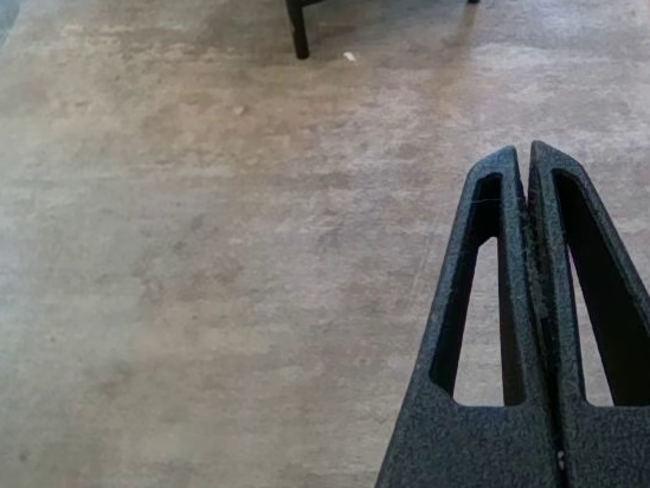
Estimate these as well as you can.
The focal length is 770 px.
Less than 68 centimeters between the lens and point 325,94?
no
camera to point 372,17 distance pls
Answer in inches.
65.9 inches
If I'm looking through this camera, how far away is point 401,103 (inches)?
59.2 inches
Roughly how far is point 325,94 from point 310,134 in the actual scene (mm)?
112 millimeters
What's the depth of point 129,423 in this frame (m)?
1.222 meters
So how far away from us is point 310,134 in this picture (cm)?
150.1 centimeters
